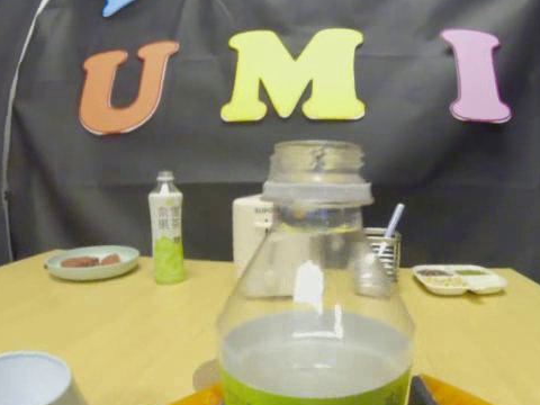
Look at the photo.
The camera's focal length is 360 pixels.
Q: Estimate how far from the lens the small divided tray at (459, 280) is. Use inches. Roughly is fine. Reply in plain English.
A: Relative to the camera, the small divided tray at (459, 280) sits at a depth of 21 inches.
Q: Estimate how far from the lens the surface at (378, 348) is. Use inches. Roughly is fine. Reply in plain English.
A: Relative to the camera, the surface at (378, 348) sits at a depth of 4 inches.
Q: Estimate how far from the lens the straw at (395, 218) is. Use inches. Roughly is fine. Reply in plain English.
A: Relative to the camera, the straw at (395, 218) sits at a depth of 26 inches.
